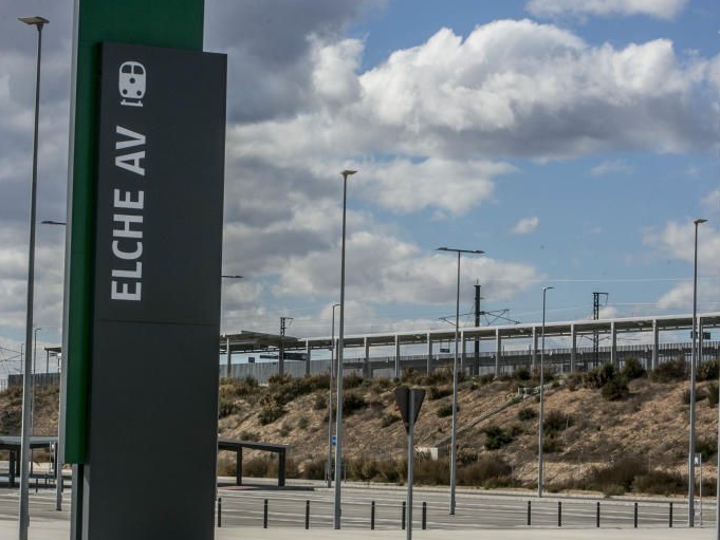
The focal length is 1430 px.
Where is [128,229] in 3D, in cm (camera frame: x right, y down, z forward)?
(-328, -57, 2012)

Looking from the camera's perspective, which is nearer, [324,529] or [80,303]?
[80,303]

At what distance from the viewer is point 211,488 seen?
67.2 ft

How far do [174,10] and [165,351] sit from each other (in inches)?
198

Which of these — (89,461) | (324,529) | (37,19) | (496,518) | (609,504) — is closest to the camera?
(89,461)

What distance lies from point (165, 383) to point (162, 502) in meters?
1.67

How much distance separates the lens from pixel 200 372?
2037 centimetres

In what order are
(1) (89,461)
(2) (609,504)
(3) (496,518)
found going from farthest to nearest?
(2) (609,504), (3) (496,518), (1) (89,461)

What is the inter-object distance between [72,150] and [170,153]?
141 centimetres

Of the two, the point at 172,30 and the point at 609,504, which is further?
the point at 609,504

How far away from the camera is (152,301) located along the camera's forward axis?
795 inches

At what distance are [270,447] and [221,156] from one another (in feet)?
168

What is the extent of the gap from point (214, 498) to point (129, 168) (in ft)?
16.0

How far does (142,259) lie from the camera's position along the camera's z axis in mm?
20149

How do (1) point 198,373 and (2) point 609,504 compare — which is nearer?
(1) point 198,373

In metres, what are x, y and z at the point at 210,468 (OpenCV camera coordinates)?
(-2.12, 2.83, 20.32)

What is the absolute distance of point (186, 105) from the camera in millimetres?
20617

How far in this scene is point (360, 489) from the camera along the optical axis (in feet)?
246

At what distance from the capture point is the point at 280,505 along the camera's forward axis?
5311 cm

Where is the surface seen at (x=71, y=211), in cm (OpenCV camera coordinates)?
(-411, -83, 2023)

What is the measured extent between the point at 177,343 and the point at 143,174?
246cm

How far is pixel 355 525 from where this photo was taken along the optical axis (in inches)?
1598

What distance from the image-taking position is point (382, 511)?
166ft
